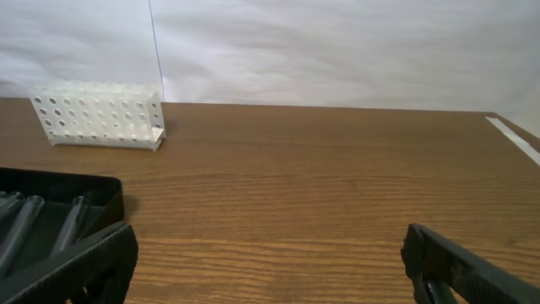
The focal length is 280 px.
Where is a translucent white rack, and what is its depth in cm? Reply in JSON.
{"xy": [93, 113], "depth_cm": 43.2}
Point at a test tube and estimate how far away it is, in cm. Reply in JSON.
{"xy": [27, 215], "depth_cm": 31.4}
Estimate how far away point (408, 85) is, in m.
0.62
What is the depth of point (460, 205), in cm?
37.3
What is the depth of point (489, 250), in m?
0.31
